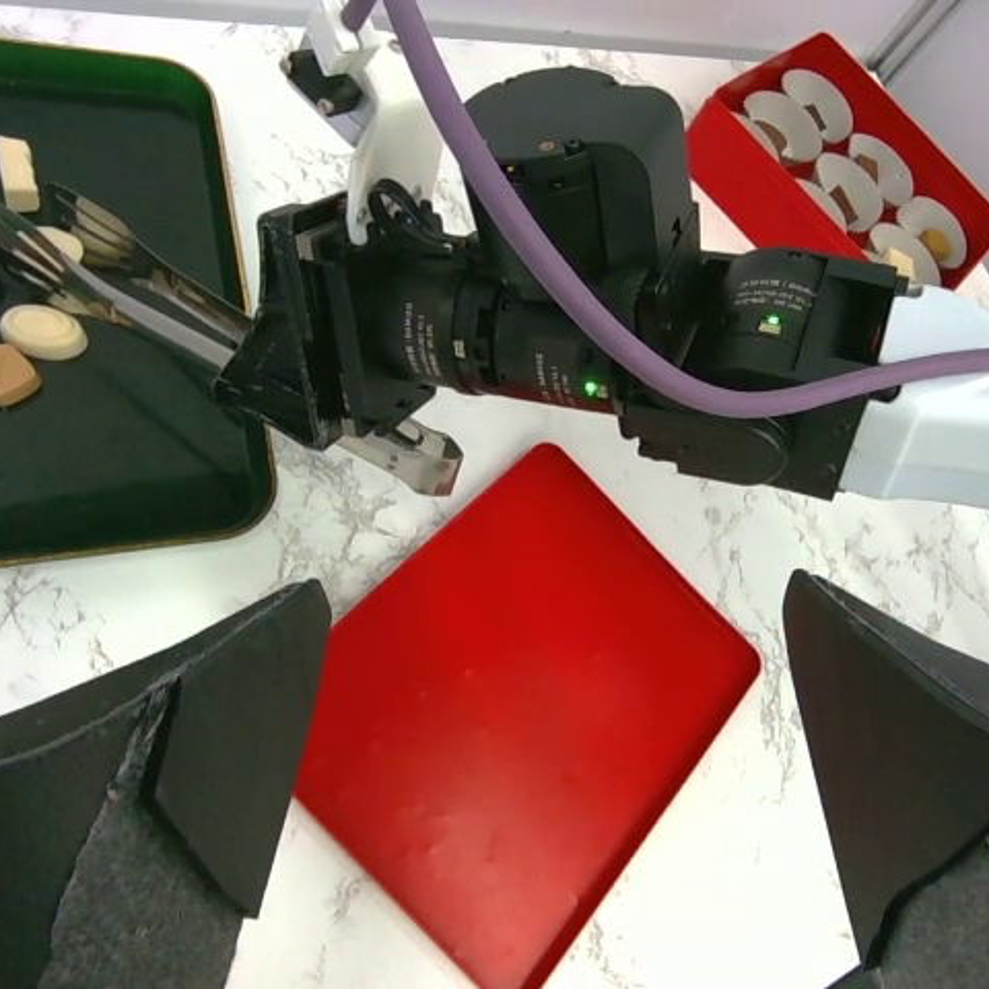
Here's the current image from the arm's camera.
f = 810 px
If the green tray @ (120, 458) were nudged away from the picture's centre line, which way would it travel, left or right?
left
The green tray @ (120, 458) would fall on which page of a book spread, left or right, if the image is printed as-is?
left
